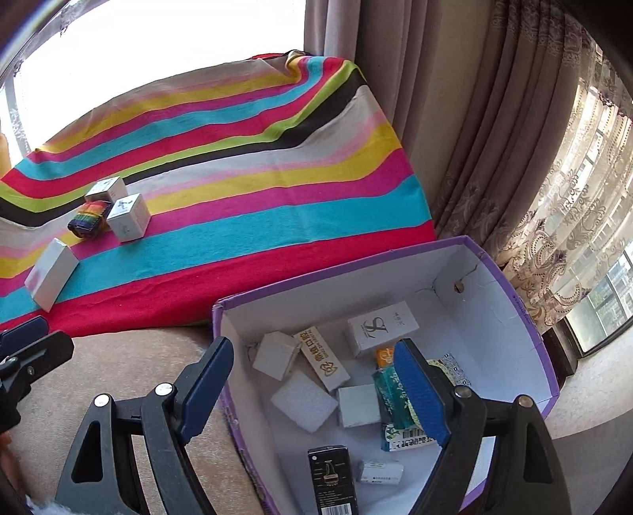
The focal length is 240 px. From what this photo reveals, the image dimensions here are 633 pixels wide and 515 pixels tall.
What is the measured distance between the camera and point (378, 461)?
19.3 cm

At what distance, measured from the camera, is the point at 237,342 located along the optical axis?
0.230 metres

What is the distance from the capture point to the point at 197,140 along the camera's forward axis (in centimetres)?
40.2

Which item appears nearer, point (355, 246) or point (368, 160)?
point (355, 246)

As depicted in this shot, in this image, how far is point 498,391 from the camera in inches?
9.09

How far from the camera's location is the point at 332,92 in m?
0.335

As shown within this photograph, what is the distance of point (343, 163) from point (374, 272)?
0.191 meters

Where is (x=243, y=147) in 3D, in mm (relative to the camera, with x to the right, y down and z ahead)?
(-123, -227, 385)

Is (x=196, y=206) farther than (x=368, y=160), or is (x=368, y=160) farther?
(x=368, y=160)

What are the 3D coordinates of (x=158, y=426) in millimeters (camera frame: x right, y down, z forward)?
(-46, 45, 51)

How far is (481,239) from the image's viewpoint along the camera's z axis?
75.9 centimetres

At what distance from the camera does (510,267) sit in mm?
781

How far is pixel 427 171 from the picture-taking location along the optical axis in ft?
2.516

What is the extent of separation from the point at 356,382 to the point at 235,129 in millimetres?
501

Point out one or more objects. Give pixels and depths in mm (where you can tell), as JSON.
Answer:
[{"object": "teal packet", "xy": [390, 391], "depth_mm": 209}, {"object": "bright window", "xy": [605, 285]}, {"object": "purple box", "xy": [356, 293], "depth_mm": 270}]

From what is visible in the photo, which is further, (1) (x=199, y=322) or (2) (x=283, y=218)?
(2) (x=283, y=218)

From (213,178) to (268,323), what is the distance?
0.227 meters

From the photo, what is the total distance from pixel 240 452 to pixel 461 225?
0.994m
